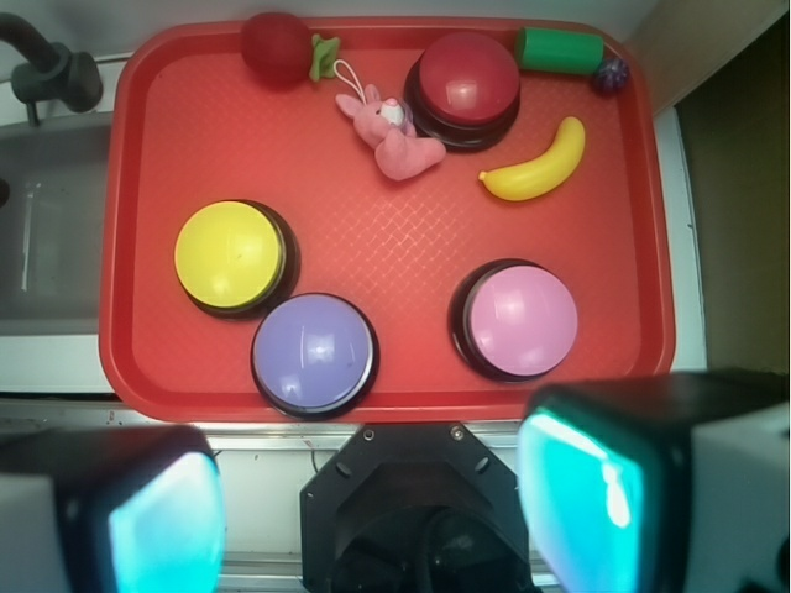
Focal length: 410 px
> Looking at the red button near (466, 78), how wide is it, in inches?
roughly 2.8 inches
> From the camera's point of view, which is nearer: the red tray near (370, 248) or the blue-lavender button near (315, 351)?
the blue-lavender button
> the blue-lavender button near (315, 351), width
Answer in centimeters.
roughly 7.6 centimeters
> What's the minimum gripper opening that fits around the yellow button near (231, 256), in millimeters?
roughly 72 millimeters
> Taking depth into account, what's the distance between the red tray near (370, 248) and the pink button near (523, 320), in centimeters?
roughly 11.8 centimeters
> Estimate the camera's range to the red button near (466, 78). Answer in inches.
roughly 11.0 inches
